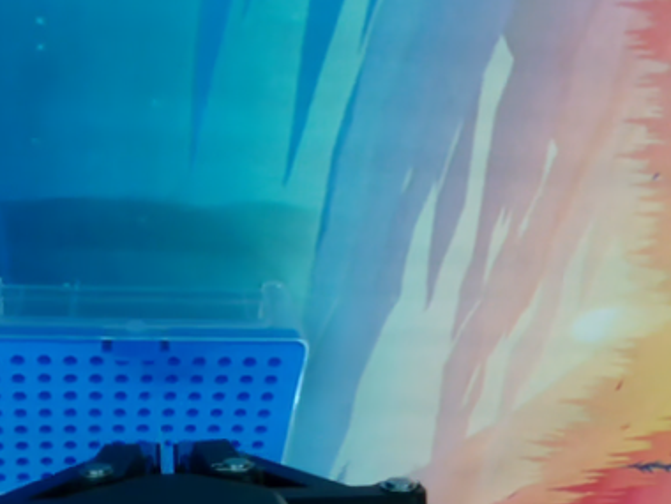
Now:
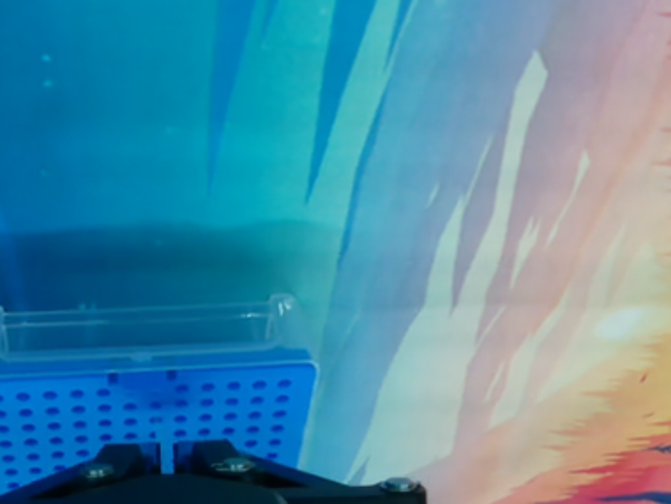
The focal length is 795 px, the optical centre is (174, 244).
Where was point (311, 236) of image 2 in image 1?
[290, 218]
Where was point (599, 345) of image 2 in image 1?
[573, 348]
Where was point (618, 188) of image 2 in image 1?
[585, 180]
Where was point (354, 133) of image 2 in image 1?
[331, 113]
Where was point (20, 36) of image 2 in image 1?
[16, 0]
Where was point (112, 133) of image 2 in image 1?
[100, 103]
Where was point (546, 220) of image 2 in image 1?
[517, 211]
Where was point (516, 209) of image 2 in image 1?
[487, 198]
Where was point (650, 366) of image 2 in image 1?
[625, 373]
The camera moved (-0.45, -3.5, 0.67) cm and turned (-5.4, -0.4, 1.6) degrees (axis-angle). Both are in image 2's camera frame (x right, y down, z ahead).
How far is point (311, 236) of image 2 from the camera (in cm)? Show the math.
Match in image 1: (290, 218)
Lens distortion: small
With the camera's turn undone = (290, 218) rotated by (5.4, 0.4, -1.6) degrees = (295, 139)
Disparity in y = 139 - 236 = -97 px
Pixels from centre = 139 - 244 = -105 px
Depth = (focal length * move down - pixels from centre * move ahead) / disparity = (795 * (-3.5) - (-105) * 0.67) / (-97) = (-2782.5 - (-70.35)) / (-97) = -2712.15 / (-97) = 28.0 cm
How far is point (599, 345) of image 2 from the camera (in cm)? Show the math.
Match in image 1: (573, 348)
Lens distortion: small
With the camera's turn undone = (573, 348) rotated by (5.4, 0.4, -1.6) degrees = (579, 262)
Disparity in y = 262 - 345 = -83 px
Pixels from centre = 262 - 244 = 18 px
Depth = (focal length * move down - pixels from centre * move ahead) / disparity = (795 * (-3.5) - 18 * 0.67) / (-83) = (-2782.5 - 12.06) / (-83) = -2794.56 / (-83) = 33.7 cm
